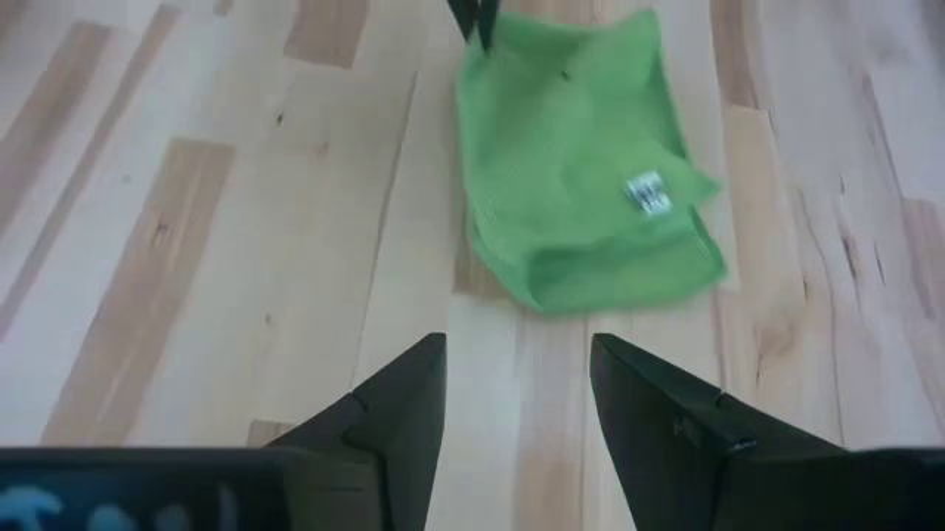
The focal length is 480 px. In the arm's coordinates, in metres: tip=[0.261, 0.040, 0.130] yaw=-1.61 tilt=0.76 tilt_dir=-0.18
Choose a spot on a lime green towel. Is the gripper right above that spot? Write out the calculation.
Lime green towel: at (569, 126)
Spot straight below the gripper: (458, 414)
Error right in the image ≈ 0.062 m
Error up in the image ≈ 0.165 m
Image right, in the arm's axes = (cos(yaw), sin(yaw)) = (cos(-1.61), sin(-1.61)) = (-0.039, -0.999)
Image up, in the arm's axes = (-sin(yaw), cos(yaw)) = (0.999, -0.039)
Move = error right * image right + error up * image up = 0.062 * (-0.039, -0.999) + 0.165 * (0.999, -0.039) = (0.162, -0.068) m
Target = tip + move = (0.261, 0.040) + (0.162, -0.068) = (0.423, -0.028) m
Distance to move = sqrt(0.162^2 + (-0.068)^2) = 0.176 m
Lined up (within 0.02 m)? 0.176 >= 0.02, so no
